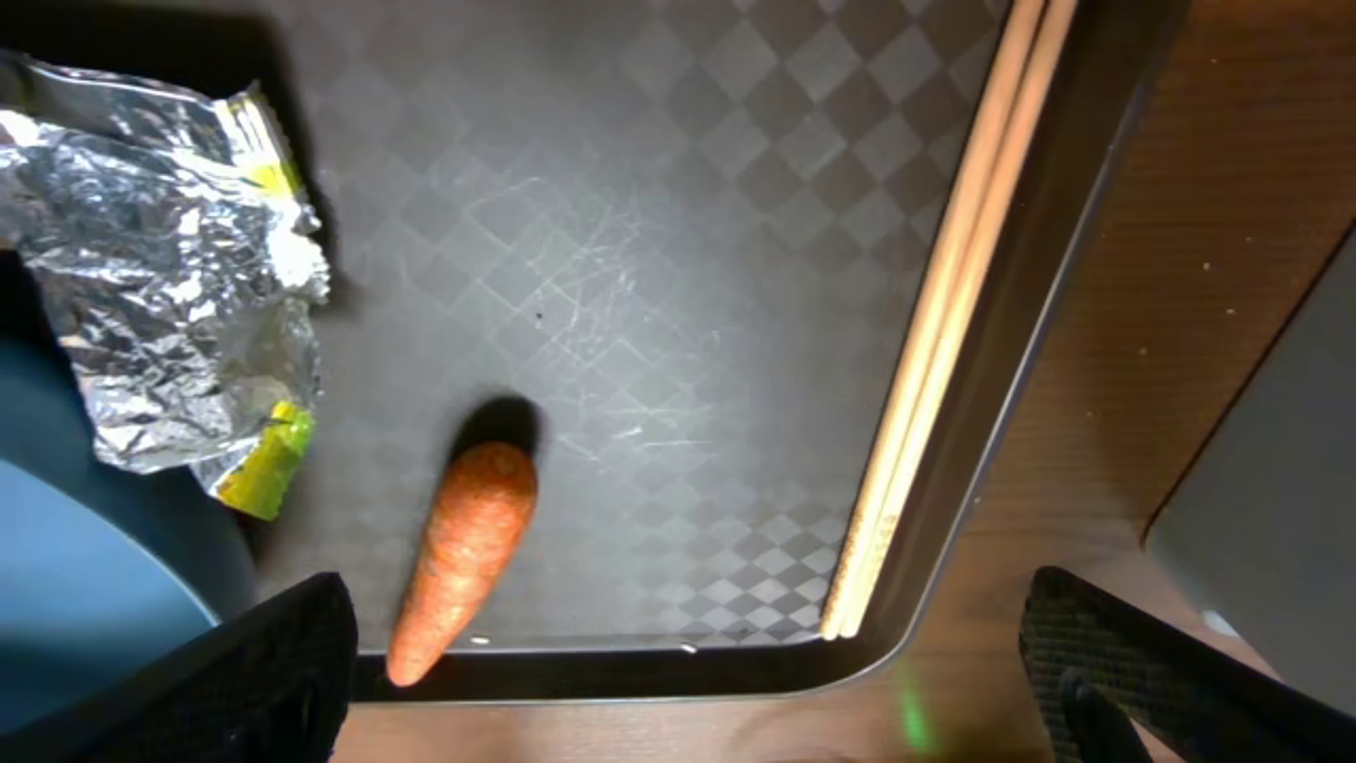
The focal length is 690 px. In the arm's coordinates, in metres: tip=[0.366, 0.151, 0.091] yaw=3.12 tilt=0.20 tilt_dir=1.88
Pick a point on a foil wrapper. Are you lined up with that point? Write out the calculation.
Foil wrapper: pixel (157, 215)
Spot straight below the gripper: (648, 283)
Gap right in the picture ≈ -0.110 m
Gap up in the picture ≈ 0.026 m
Picture right, in the arm's axes = (cos(yaw), sin(yaw)) = (cos(3.12), sin(3.12)) = (-1.000, 0.022)
Picture up, in the arm's axes = (-sin(yaw), cos(yaw)) = (-0.022, -1.000)
Move = gap right * picture right + gap up * picture up = -0.110 * (-1.000, 0.022) + 0.026 * (-0.022, -1.000) = (0.109, -0.028) m
New position = tip + move = (0.366, 0.151) + (0.109, -0.028) = (0.475, 0.123) m
Length of the move = sqrt(0.109^2 + (-0.028)^2) = 0.113 m
Lined up (within 0.02 m)? 0.113 >= 0.02, so no
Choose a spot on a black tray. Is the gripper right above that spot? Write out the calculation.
Black tray: pixel (632, 181)
Spot straight below the gripper: (648, 283)
Gap right in the picture ≈ -0.004 m
Gap up in the picture ≈ 0.028 m
Picture right, in the arm's axes = (cos(yaw), sin(yaw)) = (cos(3.12), sin(3.12)) = (-1.000, 0.022)
Picture up, in the arm's axes = (-sin(yaw), cos(yaw)) = (-0.022, -1.000)
Move = gap right * picture right + gap up * picture up = -0.004 * (-1.000, 0.022) + 0.028 * (-0.022, -1.000) = (0.003, -0.028) m
New position = tip + move = (0.366, 0.151) + (0.003, -0.028) = (0.369, 0.123) m
Length of the move = sqrt(0.003^2 + (-0.028)^2) = 0.028 m
Lined up (within 0.02 m)? 0.028 >= 0.02, so no
